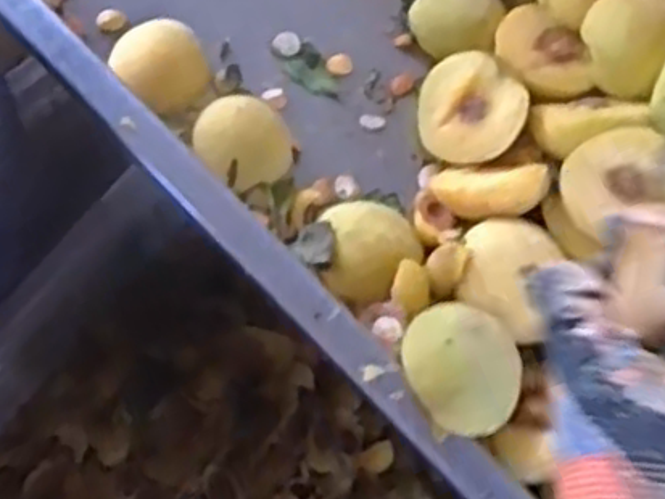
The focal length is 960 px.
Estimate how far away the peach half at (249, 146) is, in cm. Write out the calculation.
Edges: (206, 104), (284, 182)
Real span ≈ 6.0 cm
Apparent span = sqrt((284 - 206)^2 + (182 - 104)^2) = 110 px
Depth = focal length * real span / apparent span = 960 * 6.0 / 110 = 52.4 cm
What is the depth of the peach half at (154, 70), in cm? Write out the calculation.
Edges: (126, 30), (202, 106)
Real span ≈ 6.1 cm
Apparent span = sqrt((202 - 126)^2 + (106 - 30)^2) = 107 px
Depth = focal length * real span / apparent span = 960 * 6.1 / 107 = 54.7 cm
